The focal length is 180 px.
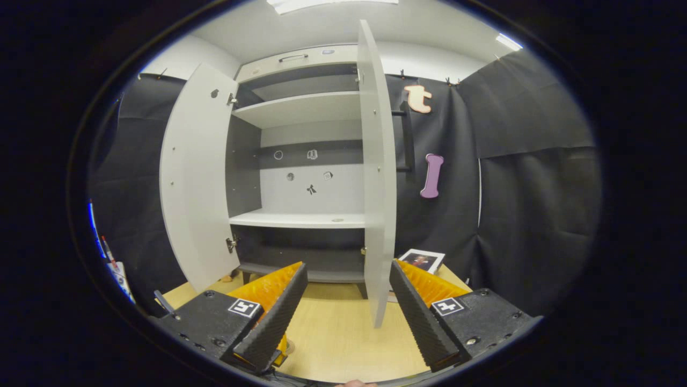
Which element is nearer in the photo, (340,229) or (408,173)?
(408,173)

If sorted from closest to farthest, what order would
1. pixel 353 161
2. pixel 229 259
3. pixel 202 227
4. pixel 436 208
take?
pixel 202 227, pixel 229 259, pixel 353 161, pixel 436 208

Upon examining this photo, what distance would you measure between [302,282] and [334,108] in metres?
0.617

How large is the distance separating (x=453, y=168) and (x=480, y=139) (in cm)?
30.7

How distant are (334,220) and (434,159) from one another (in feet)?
2.426

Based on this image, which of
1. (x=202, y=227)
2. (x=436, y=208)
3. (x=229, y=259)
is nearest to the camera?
(x=202, y=227)

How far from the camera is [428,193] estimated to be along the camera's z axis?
915 mm

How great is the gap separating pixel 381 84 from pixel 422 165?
0.808 metres

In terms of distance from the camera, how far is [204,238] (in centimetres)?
36.3

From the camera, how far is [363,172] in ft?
2.334

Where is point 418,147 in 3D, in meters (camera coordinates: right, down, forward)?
(0.425, -0.323, 0.878)

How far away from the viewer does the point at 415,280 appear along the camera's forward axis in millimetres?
110

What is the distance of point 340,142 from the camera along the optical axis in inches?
27.51

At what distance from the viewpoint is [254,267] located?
0.528 m

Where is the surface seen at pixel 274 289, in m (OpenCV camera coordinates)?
(-0.048, 0.072, 0.096)

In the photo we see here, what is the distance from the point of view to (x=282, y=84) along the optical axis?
515mm

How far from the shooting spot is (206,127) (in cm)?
34.4

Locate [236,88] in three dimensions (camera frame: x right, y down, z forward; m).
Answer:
(-0.402, -0.460, 0.421)

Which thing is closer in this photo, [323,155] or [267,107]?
[267,107]

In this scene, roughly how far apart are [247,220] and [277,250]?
0.899ft

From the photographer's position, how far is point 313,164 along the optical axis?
0.720m

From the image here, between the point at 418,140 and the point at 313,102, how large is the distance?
0.658m
